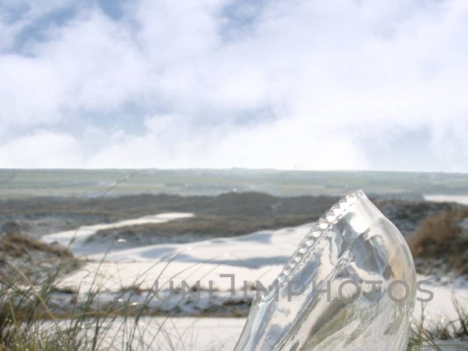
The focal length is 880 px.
**What is the longest dimension of the beaded trim on shoe? Roughly is fine. Say it as you would aloud.**
seven centimetres

